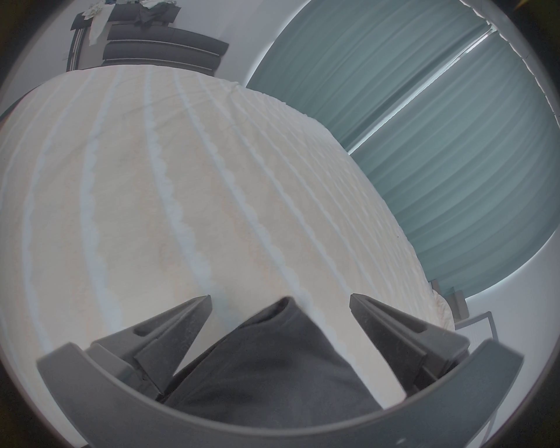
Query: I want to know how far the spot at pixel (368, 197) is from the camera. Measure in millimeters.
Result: 583 mm
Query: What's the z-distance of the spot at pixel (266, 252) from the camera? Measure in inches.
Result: 6 in
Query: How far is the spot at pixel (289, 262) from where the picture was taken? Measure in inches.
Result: 7 in
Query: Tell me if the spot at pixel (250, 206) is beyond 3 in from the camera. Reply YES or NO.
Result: YES
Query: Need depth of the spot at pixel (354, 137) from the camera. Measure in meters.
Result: 1.08 m
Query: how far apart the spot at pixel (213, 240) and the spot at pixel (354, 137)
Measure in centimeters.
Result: 138 cm
